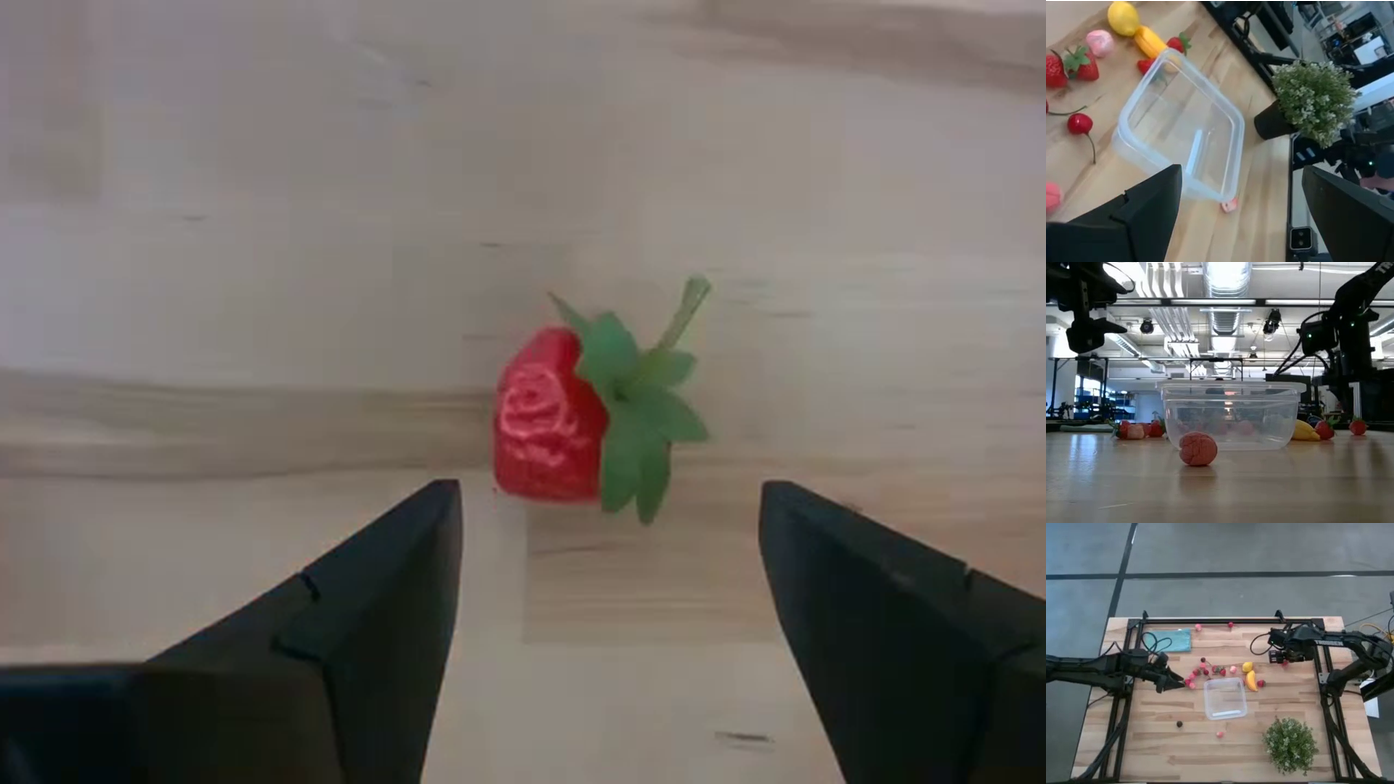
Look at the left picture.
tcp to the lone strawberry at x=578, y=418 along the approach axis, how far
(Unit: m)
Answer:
0.026 meters.
